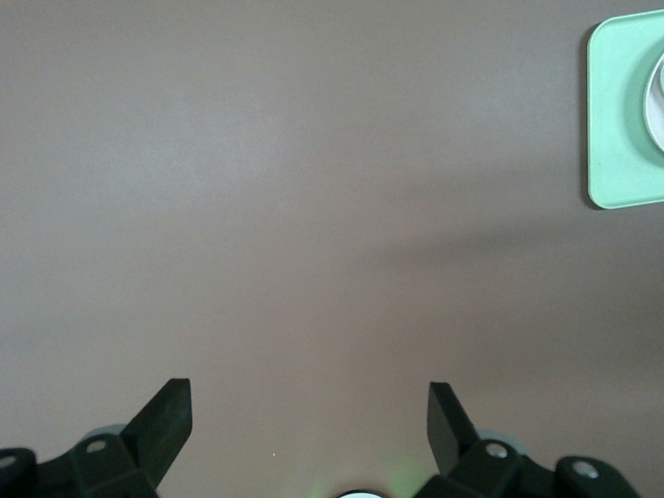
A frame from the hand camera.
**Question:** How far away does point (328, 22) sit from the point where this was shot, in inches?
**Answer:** 21.9in

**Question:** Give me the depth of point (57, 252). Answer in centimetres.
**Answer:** 61.6cm

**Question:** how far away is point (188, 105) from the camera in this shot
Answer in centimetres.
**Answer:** 57.5cm

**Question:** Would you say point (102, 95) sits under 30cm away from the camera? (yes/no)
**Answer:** no

